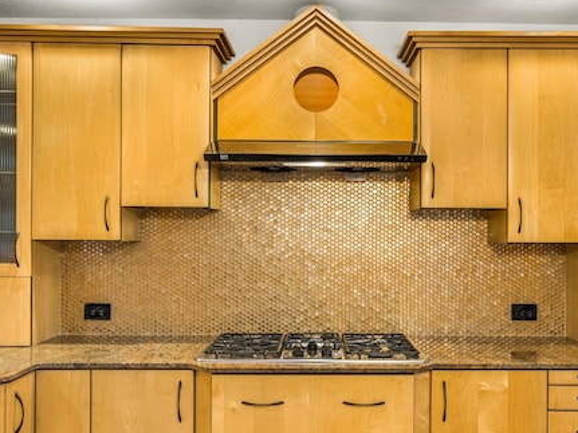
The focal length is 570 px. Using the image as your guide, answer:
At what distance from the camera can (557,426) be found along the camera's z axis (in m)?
2.32

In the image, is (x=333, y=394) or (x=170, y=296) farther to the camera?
(x=170, y=296)

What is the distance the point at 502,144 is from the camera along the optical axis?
2697 mm

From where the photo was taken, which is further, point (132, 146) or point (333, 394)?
point (132, 146)

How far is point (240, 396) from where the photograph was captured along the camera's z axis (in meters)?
2.39

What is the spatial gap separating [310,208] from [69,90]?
130 cm

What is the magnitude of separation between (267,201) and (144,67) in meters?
0.89

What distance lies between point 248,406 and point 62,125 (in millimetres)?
1583

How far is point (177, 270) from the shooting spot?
3097 mm

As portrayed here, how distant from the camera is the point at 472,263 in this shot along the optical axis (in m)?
3.00

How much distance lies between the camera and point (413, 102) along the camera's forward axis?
270 cm

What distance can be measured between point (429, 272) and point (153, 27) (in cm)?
185

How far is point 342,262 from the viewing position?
3052 millimetres

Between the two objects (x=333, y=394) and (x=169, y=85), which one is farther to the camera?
(x=169, y=85)

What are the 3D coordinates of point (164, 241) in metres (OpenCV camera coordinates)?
(-0.66, 0.14, 3.10)

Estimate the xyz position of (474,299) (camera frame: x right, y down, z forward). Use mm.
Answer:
(998, 448, 2992)

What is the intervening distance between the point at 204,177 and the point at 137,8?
3.22 ft

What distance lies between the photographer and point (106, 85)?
281 centimetres

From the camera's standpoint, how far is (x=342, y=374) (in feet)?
7.76

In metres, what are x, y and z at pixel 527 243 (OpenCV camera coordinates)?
(1.21, 0.14, 2.81)

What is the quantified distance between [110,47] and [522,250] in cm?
232
